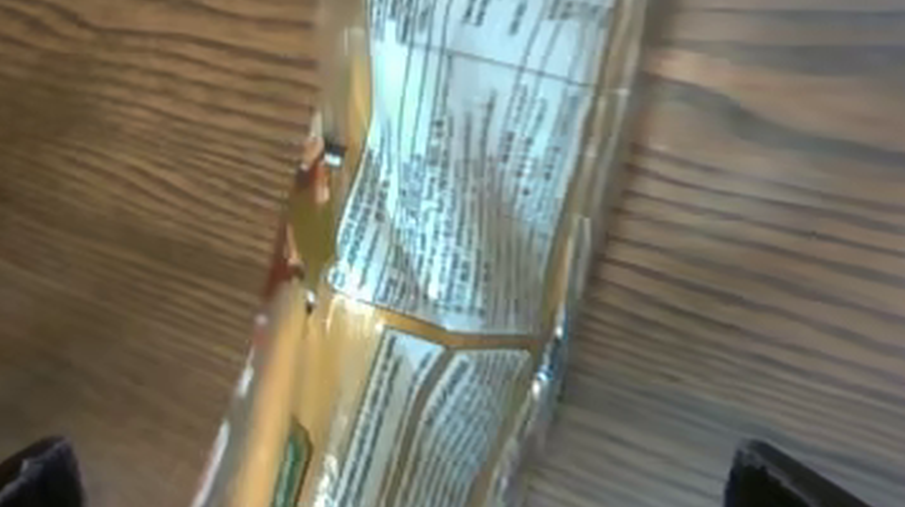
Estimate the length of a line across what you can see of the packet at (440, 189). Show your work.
Real span ≈ 6.0 cm
Edges: (304, 152), (590, 230)
Span in the image = √((590 − 304)² + (230 − 152)²) = 296 px
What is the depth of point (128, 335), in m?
0.257
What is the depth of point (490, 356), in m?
0.157
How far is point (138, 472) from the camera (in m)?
0.257
